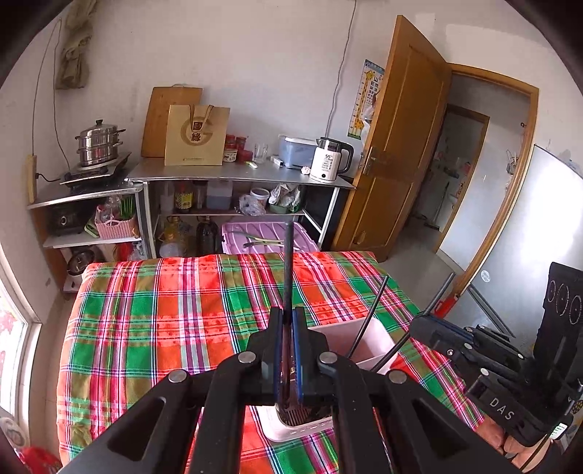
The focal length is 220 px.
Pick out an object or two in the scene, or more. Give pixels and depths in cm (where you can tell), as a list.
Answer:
- dark chopstick (288, 269)
- red-green plaid cloth (182, 310): 36.5 cm
- paper bag (196, 136): 93.9 cm
- kettle (329, 160): 109.6 cm
- steamer pot (98, 142)
- open wooden door (400, 145): 122.8 cm

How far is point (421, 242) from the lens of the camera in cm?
275.5

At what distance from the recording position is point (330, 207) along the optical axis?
1292 millimetres

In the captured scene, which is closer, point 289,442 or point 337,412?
point 337,412

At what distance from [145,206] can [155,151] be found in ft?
1.413

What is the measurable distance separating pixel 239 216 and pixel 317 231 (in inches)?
20.74

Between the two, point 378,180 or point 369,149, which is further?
point 378,180

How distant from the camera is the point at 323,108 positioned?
1317 millimetres

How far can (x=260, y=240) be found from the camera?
4.267 ft

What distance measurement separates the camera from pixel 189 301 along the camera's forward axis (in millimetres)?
385

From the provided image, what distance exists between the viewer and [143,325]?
1.030ft

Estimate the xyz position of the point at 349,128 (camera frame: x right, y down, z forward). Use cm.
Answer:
(46.9, -97.1, 148.2)

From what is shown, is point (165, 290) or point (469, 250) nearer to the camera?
point (165, 290)

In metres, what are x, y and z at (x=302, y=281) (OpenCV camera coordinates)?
(0.030, 0.059, 0.504)

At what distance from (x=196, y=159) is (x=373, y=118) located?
1.003 meters

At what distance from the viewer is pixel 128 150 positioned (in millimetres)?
997

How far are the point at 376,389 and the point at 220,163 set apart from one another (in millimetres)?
1217

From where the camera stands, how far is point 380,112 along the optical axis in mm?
1005
